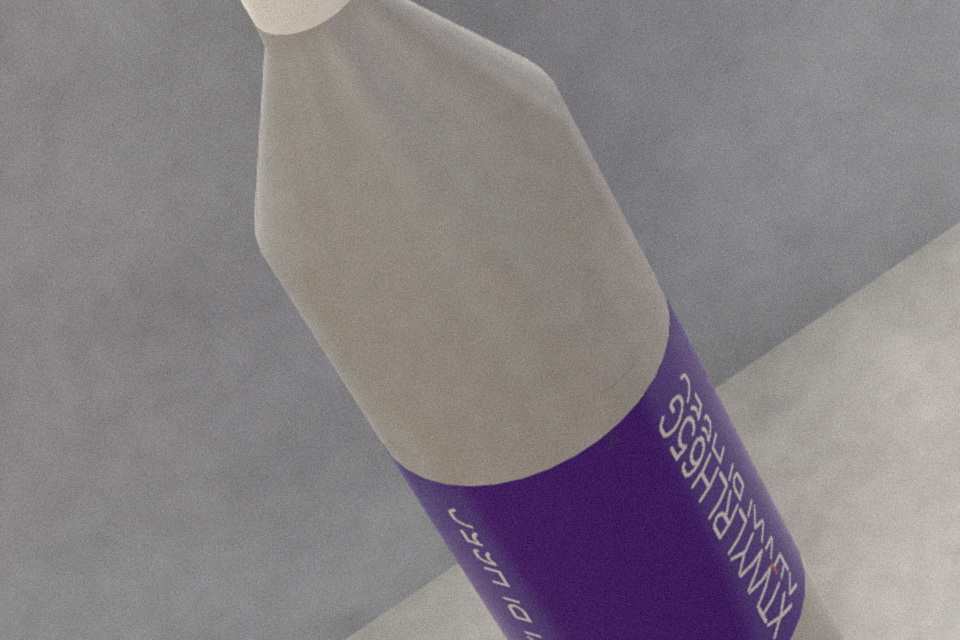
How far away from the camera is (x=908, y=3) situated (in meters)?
1.03

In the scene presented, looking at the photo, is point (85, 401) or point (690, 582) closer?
point (690, 582)

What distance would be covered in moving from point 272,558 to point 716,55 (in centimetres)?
21.4

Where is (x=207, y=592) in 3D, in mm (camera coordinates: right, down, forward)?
(-87, 87, 1035)

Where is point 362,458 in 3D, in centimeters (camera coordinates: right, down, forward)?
(-3.7, 4.4, 103.3)

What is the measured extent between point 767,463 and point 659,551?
0.17 metres

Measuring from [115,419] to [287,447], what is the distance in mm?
61

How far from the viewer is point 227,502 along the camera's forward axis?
40.12 inches

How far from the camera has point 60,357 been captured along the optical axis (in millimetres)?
964

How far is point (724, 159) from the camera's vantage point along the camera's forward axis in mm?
1032

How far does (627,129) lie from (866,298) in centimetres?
12.2

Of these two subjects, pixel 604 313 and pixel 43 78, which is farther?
pixel 43 78

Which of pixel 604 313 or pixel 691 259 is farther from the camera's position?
pixel 691 259

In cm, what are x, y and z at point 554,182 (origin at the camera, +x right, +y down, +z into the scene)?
(1.9, -3.5, 82.1)

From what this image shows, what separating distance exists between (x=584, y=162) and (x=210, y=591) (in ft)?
0.85

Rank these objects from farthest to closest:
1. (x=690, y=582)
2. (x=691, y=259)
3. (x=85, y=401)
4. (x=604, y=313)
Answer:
1. (x=691, y=259)
2. (x=85, y=401)
3. (x=690, y=582)
4. (x=604, y=313)

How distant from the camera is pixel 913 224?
108.1cm

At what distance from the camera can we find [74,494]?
3.255 feet

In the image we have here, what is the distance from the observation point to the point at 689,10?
995 millimetres

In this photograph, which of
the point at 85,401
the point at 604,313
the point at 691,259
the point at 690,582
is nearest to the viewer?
the point at 604,313

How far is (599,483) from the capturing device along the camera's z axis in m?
0.87

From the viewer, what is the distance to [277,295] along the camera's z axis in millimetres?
986

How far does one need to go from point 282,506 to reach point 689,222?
0.16m
